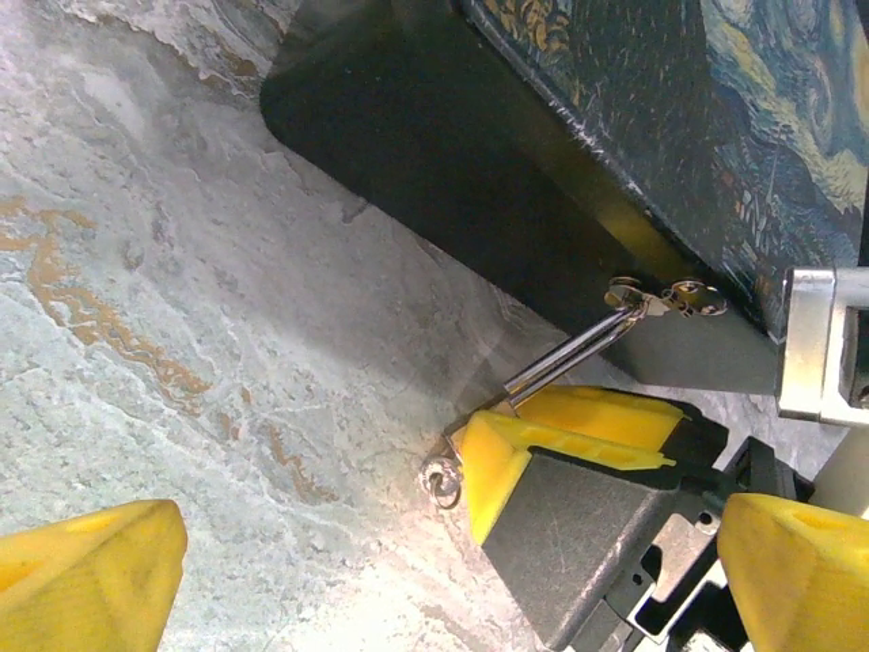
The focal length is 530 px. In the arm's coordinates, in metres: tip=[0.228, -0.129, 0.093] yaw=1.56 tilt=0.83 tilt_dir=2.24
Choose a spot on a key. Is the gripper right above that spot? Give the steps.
Key: at (440, 477)
Where the gripper would land: (267, 454)
Error right in the picture ≈ 0.065 m
Error up in the picture ≈ -0.016 m
Picture right, in the arm's axes = (cos(yaw), sin(yaw)) = (cos(1.56), sin(1.56)) = (0.011, 1.000)
Picture up, in the arm's axes = (-sin(yaw), cos(yaw)) = (-1.000, 0.011)
Move = error right × picture right + error up × picture up = 0.065 × (0.011, 1.000) + (-0.016) × (-1.000, 0.011) = (0.017, 0.065) m
Target = tip + move = (0.228, -0.129) + (0.017, 0.065) = (0.245, -0.064) m
Length of the move = √(0.017² + 0.065²) = 0.067 m
Lined up (within 0.02 m)? 0.067 ≥ 0.02, so no
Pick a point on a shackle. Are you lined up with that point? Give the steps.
Shackle: at (564, 355)
Where the gripper would land: (267, 454)
Error right in the picture ≈ 0.093 m
Error up in the picture ≈ 0.029 m
Picture right, in the arm's axes = (cos(yaw), sin(yaw)) = (cos(1.56), sin(1.56)) = (0.011, 1.000)
Picture up, in the arm's axes = (-sin(yaw), cos(yaw)) = (-1.000, 0.011)
Move = error right × picture right + error up × picture up = 0.093 × (0.011, 1.000) + 0.029 × (-1.000, 0.011) = (-0.028, 0.093) m
Target = tip + move = (0.228, -0.129) + (-0.028, 0.093) = (0.200, -0.036) m
Length of the move = √((-0.028)² + 0.093²) = 0.097 m
Lined up (within 0.02 m)? 0.097 ≥ 0.02, so no
